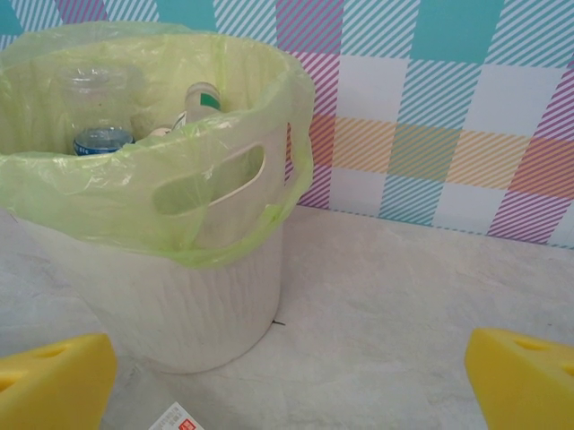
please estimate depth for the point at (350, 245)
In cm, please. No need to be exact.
55 centimetres
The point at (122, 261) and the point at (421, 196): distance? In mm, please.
465 millimetres
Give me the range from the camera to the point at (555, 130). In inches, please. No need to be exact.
18 inches
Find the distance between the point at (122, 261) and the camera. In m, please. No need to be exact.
0.25 metres
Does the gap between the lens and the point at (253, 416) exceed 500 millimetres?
no
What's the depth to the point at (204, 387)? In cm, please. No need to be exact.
39 centimetres
